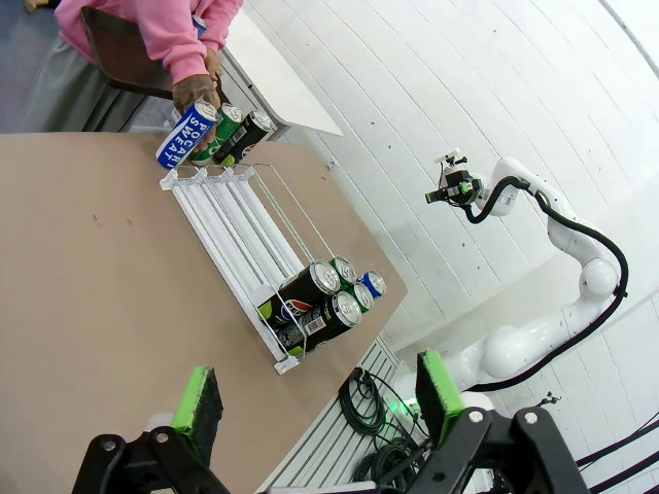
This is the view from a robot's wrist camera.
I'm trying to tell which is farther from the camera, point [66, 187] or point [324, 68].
point [324, 68]

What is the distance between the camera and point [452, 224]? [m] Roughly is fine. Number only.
2.0

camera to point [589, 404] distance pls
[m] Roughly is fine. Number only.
1.8

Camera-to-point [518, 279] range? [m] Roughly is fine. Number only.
1.9

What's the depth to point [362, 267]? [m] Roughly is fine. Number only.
1.0

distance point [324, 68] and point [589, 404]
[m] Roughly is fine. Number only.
2.7

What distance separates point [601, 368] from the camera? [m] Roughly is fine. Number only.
1.7

